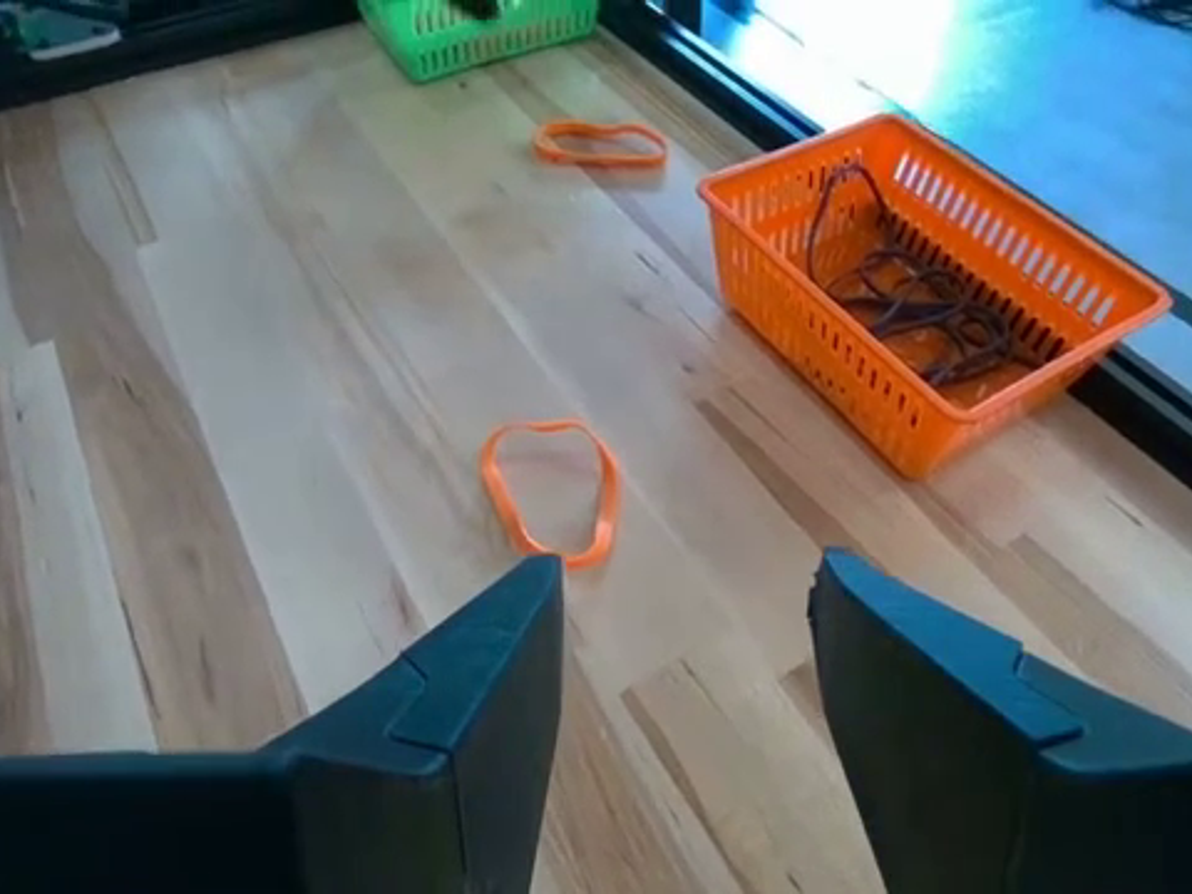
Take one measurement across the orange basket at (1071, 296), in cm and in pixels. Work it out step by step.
True size ≈ 11.8 cm
Opposite edges: (805, 375), (1000, 180)
Apparent size = √((1000 − 805)² + (375 − 180)²) = 276 px
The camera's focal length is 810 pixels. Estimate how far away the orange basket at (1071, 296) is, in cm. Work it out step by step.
Depth = focal length × true size / apparent size = 810 × 11.8 / 276 = 34.6 cm
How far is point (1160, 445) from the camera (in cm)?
31.3
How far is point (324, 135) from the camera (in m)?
0.46
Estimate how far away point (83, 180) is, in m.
0.43
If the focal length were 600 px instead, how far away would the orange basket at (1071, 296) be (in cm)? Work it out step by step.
Depth = focal length × true size / apparent size = 600 × 11.8 / 276 = 25.7 cm
